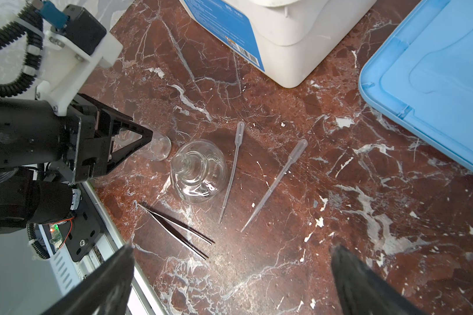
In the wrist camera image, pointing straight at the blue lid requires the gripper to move up.
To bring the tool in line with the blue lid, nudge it right.
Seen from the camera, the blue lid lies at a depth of 0.235 m.
